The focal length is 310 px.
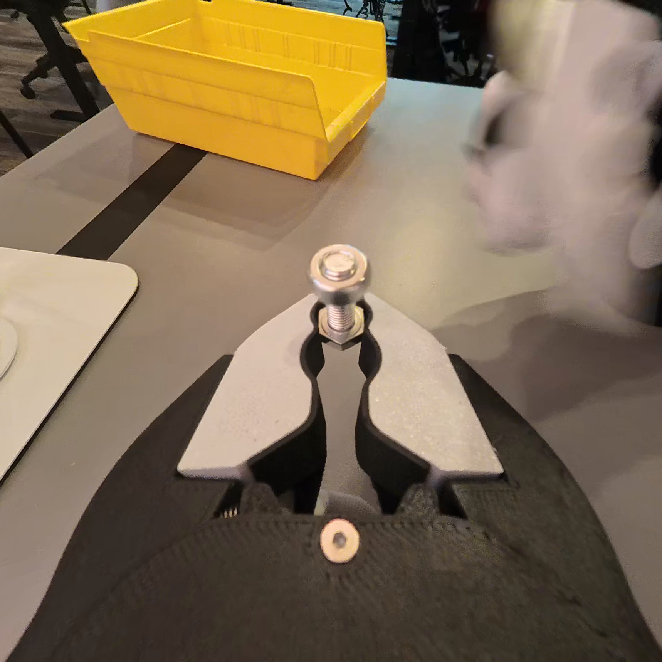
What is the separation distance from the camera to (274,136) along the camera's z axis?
1.073 feet

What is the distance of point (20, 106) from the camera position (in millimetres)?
2087

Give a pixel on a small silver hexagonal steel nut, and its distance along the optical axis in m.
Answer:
(339, 336), 0.108 m

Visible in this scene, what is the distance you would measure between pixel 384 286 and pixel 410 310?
32 mm

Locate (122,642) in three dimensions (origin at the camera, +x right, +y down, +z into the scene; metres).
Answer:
(-0.027, 0.040, 0.041)

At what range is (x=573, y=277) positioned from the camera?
0.920 feet

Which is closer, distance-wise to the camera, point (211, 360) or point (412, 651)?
point (412, 651)

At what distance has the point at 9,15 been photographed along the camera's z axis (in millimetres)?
3142

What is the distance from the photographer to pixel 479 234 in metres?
0.311

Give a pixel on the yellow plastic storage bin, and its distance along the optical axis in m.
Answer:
(228, 88), 0.303 m

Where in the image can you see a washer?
[339, 280]

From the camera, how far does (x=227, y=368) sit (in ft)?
0.294

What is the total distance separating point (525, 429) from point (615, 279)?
0.300ft

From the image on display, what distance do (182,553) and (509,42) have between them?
0.148 metres

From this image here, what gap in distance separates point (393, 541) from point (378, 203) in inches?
13.42

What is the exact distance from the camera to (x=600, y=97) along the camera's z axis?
0.075 metres

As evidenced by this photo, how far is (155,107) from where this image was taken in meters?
0.356

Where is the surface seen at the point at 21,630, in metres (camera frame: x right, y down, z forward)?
(-0.141, 0.136, 0.150)

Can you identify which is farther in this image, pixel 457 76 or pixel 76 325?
pixel 457 76

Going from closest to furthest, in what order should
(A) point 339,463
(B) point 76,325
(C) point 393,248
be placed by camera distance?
(A) point 339,463
(B) point 76,325
(C) point 393,248
